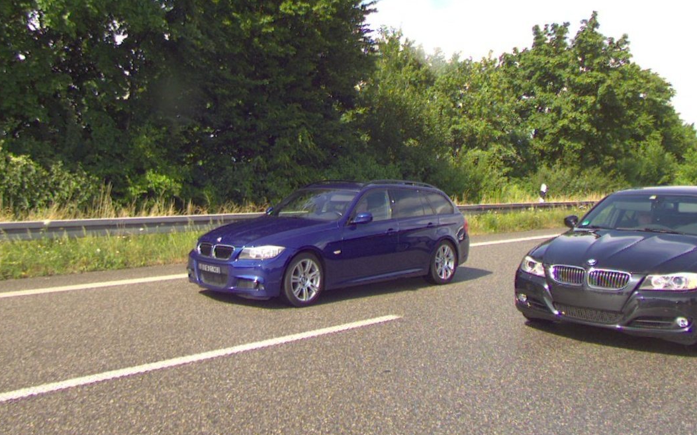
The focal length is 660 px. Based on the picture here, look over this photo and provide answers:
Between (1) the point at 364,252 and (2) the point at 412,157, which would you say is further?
(2) the point at 412,157

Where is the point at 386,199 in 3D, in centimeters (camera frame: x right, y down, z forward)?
(49, -24, 929)

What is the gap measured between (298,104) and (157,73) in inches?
175

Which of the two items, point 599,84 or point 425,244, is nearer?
point 425,244

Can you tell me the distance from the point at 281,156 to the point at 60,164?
617 cm

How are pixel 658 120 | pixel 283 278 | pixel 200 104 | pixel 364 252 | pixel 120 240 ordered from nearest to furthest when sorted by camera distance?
pixel 283 278 → pixel 364 252 → pixel 120 240 → pixel 200 104 → pixel 658 120

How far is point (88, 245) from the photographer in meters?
10.5

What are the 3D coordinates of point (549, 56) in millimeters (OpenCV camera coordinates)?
(9394, -7419, 32924)

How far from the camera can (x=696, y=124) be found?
200ft

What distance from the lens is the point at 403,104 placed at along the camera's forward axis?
24260mm

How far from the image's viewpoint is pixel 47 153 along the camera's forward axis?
46.3 feet

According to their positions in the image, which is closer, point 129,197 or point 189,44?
point 129,197

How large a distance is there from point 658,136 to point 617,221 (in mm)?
43493

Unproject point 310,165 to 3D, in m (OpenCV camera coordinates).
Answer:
(-1.13, -1.46, 19.31)

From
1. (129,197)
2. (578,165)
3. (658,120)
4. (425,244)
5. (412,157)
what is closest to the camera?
(425,244)

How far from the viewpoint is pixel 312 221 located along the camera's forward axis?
8.12m

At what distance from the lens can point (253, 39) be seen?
631 inches

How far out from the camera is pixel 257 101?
18.1 meters

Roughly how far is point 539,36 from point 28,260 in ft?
98.4

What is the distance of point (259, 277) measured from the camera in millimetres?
7600

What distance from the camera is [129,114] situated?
52.2 feet

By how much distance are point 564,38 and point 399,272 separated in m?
29.7

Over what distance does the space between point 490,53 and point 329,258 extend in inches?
972
